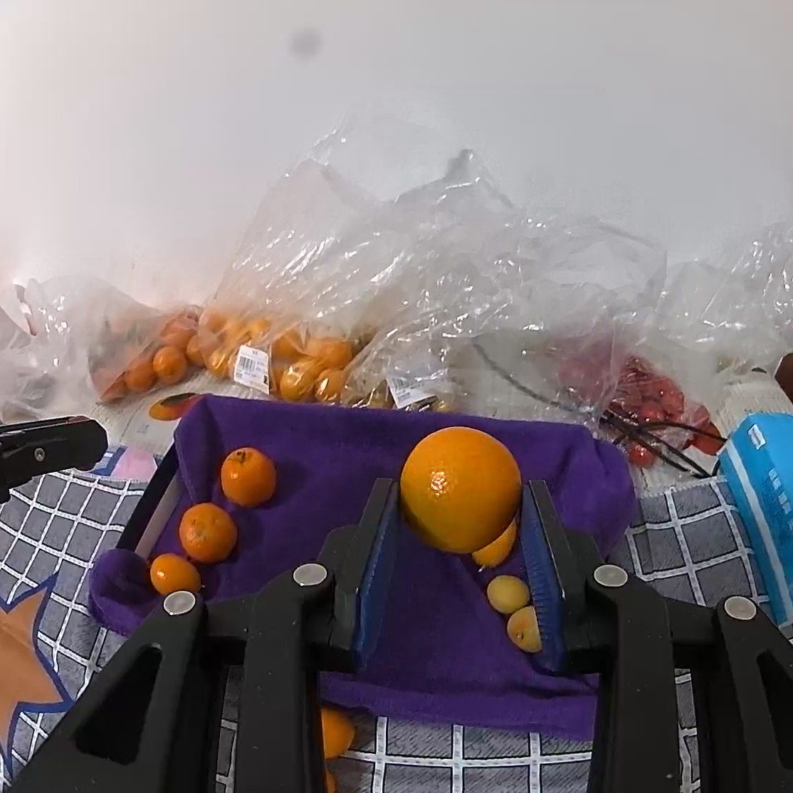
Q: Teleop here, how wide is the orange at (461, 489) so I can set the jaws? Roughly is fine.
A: 3 centimeters or so.
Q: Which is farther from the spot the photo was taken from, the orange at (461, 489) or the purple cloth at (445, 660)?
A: It would be the purple cloth.
